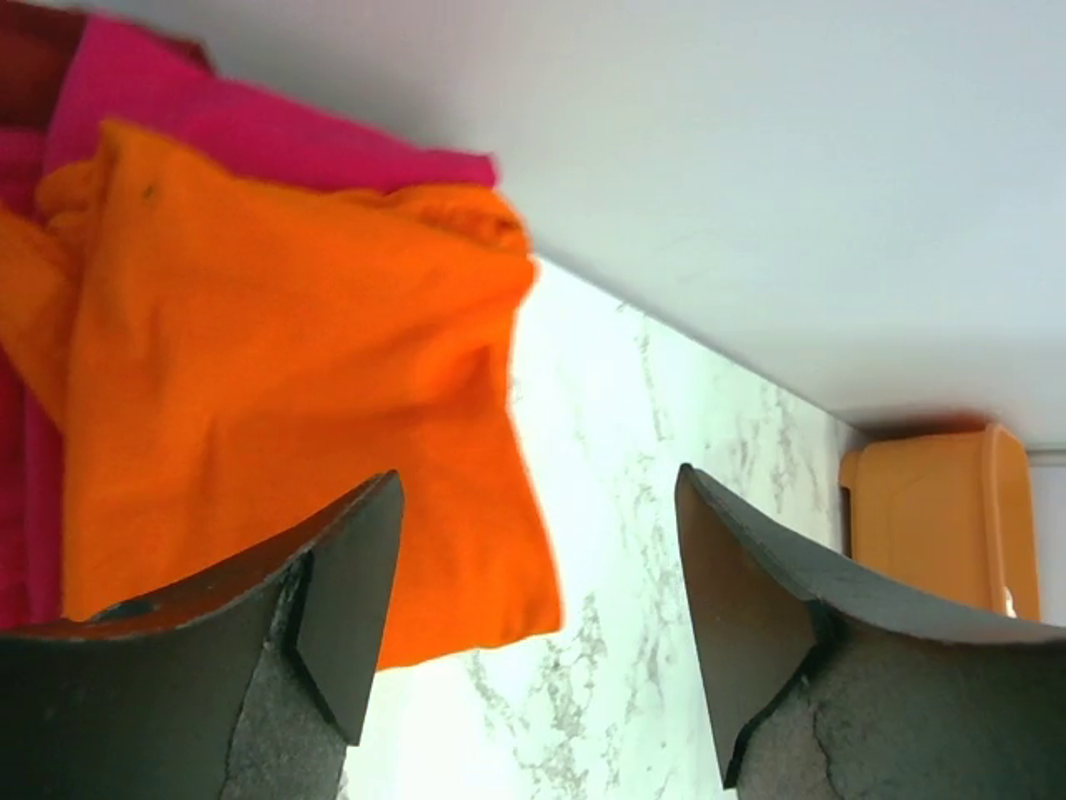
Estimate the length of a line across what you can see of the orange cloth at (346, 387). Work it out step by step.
True span ~ 17.3 cm
Edges: (49, 410), (507, 376)
Span in pixels = sqrt((507 - 49)**2 + (410 - 376)**2) = 459 px
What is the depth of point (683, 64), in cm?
26.2
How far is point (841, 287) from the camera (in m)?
0.457
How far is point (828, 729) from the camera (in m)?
0.069
